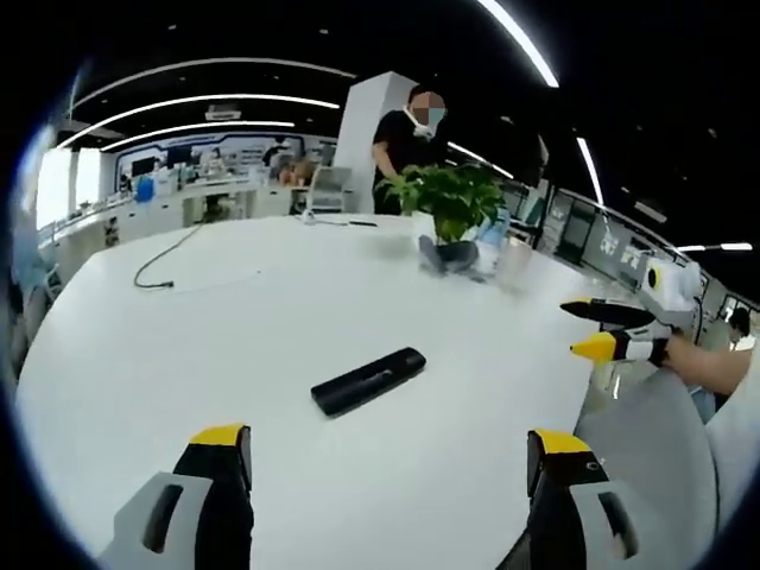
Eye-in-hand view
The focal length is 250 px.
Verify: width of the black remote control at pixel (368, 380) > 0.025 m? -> yes
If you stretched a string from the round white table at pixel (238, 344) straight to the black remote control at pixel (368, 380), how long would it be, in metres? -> 0.183 m
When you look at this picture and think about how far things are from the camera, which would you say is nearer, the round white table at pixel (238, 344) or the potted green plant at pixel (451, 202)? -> the round white table
